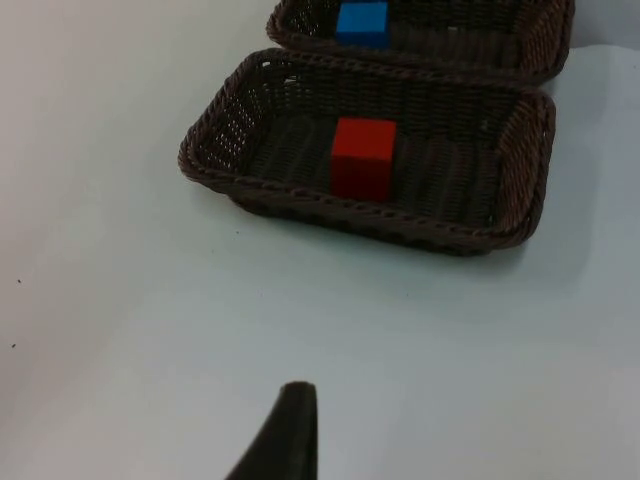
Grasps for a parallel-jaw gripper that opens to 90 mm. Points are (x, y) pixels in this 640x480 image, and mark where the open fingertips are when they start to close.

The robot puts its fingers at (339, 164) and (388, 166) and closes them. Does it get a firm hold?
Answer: No

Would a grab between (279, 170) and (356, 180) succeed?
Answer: No

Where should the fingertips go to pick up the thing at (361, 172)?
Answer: [[323, 162], [405, 168]]

